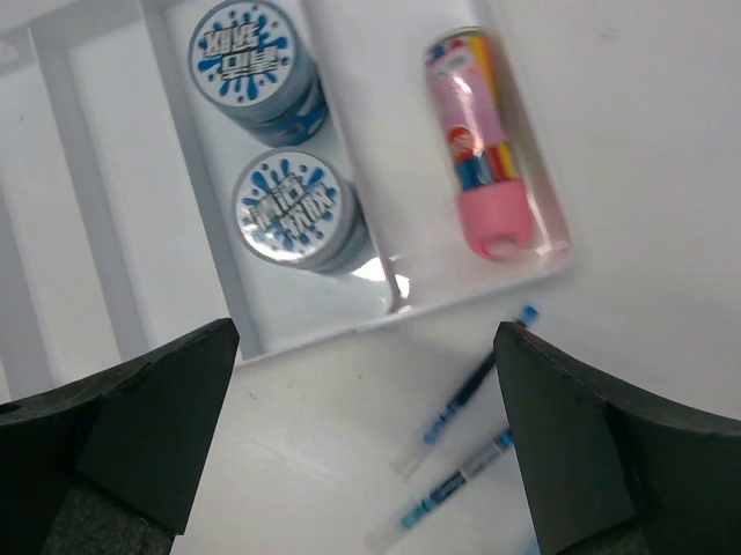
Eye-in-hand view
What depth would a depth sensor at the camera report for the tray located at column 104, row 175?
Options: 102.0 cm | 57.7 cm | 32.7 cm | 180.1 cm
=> 32.7 cm
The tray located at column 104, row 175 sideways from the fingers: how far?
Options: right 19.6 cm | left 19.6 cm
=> left 19.6 cm
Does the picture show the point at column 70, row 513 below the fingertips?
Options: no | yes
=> yes
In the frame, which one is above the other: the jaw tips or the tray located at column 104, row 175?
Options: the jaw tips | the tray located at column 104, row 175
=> the tray located at column 104, row 175
